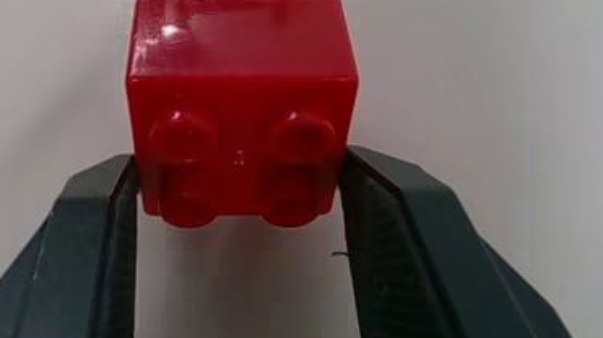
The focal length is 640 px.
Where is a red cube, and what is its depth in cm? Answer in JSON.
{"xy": [242, 75], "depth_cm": 8.8}
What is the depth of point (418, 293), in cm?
6.6
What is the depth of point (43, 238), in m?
0.071
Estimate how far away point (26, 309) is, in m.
0.064
